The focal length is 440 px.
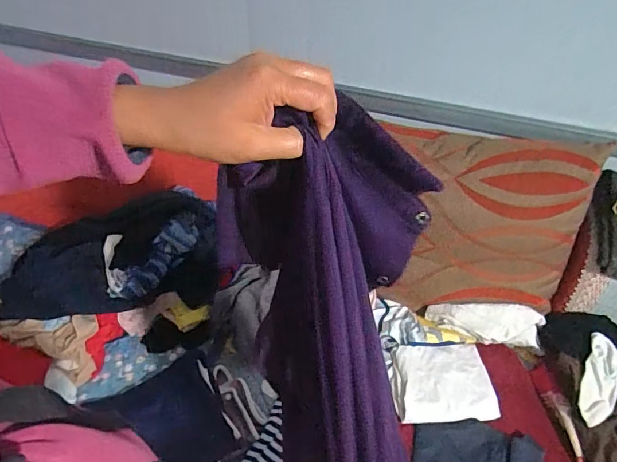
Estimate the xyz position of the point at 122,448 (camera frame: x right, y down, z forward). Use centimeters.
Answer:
(-15.8, 18.5, 37.0)

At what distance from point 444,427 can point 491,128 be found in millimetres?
736

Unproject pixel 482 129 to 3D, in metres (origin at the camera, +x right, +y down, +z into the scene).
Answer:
(0.450, -0.263, 1.121)

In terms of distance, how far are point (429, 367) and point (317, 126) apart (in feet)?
2.753

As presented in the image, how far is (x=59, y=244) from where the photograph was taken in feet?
3.664

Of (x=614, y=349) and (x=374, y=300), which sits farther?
(x=374, y=300)

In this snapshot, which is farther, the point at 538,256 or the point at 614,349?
the point at 538,256

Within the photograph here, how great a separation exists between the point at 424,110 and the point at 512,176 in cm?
28.0

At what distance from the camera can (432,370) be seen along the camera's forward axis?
1000mm

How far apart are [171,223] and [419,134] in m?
0.658

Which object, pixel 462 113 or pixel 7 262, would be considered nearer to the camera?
pixel 462 113

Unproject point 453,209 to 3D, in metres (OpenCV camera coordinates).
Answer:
(0.345, -0.050, 1.030)

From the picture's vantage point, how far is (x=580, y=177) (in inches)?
38.64

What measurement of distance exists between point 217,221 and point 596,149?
91.4 cm

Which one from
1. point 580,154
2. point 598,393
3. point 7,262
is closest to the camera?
point 598,393

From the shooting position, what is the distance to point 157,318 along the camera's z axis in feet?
3.573

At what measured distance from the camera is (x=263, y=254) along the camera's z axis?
3.403 feet

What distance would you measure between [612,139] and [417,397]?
0.745 m

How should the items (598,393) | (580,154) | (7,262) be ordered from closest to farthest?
(598,393) → (580,154) → (7,262)

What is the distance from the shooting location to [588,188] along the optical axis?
0.979m

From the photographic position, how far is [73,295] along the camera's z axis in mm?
1020

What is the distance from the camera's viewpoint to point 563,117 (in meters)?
1.064

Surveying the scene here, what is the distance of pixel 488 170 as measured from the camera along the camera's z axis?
1.024 metres
